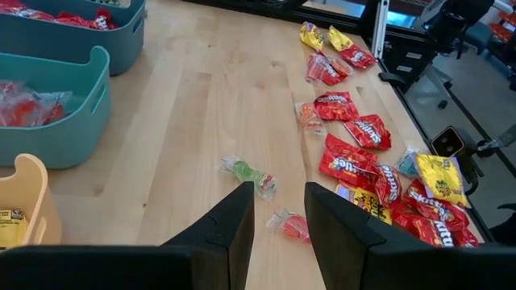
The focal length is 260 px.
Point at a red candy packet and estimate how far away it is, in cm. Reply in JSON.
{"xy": [366, 128], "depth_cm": 41.6}
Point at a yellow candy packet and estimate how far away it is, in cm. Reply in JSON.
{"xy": [438, 168], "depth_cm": 37.1}
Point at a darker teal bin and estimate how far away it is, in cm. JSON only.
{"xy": [38, 39], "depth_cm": 33.4}
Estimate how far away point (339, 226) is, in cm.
7.3
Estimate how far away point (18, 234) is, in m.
0.22
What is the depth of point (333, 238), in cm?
7.9
